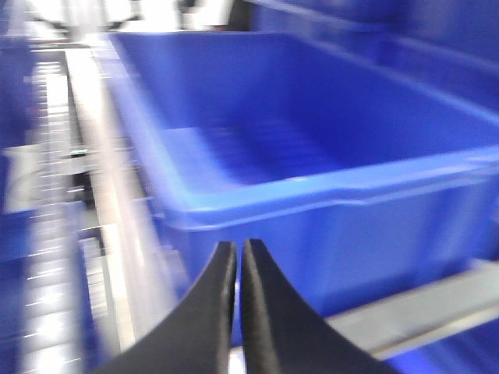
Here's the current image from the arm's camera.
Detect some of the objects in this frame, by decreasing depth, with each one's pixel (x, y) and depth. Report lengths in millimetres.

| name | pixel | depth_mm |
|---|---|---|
| blue plastic bin | [471, 27] | 611 |
| blue plastic bin | [475, 79] | 583 |
| blue plastic bin | [363, 182] | 277 |

